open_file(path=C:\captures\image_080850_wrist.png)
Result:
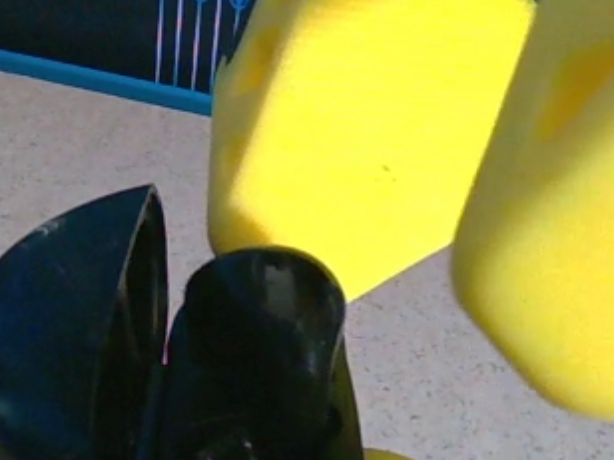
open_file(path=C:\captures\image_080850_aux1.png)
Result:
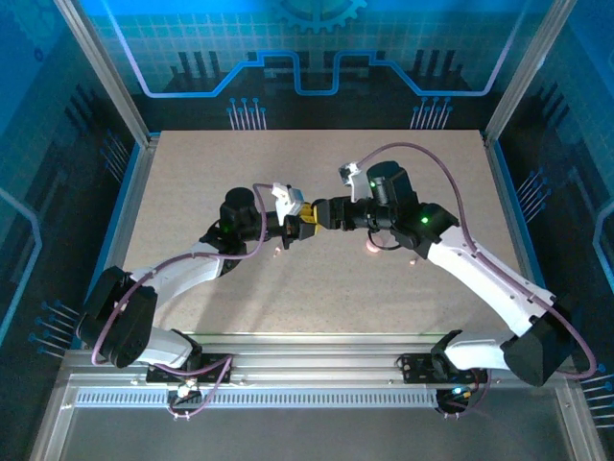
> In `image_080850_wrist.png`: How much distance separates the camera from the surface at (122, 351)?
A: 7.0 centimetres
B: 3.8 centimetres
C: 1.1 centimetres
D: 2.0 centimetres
A
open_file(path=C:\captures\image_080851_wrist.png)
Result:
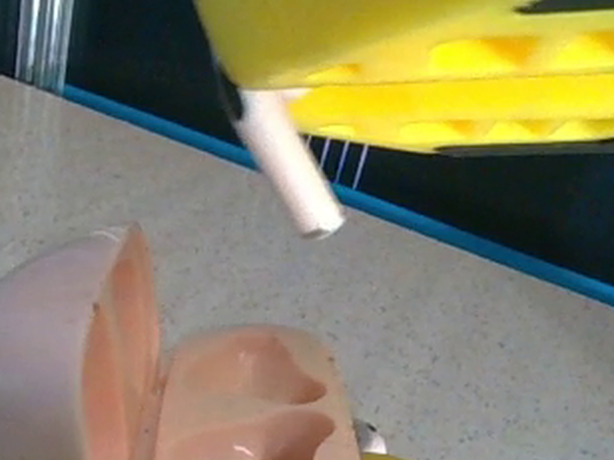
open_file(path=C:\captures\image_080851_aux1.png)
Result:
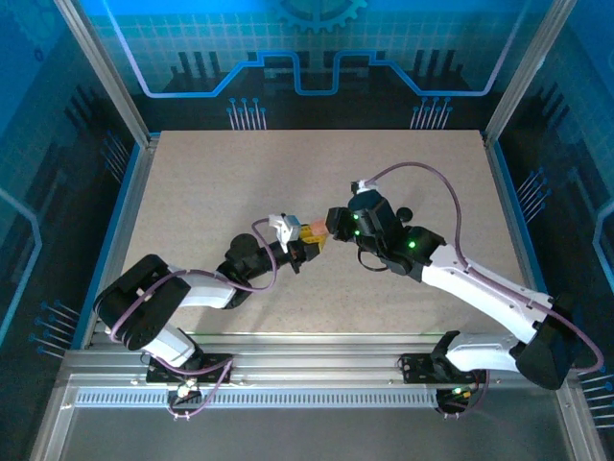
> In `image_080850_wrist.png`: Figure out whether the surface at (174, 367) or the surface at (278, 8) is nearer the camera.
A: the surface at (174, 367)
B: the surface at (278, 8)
A
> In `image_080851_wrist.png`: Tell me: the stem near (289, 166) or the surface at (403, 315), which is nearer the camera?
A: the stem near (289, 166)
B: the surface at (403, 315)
A
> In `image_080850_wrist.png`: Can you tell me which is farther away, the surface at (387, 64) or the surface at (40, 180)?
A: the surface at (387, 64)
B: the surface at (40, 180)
B
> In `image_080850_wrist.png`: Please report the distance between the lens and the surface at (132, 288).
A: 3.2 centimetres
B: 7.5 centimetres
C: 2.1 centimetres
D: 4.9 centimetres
B
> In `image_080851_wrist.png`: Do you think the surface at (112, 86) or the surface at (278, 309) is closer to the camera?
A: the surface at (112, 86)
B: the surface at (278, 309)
B
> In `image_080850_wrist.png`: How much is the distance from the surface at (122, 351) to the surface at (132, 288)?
0.7 centimetres
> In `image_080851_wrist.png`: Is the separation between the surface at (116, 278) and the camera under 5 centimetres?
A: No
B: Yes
A
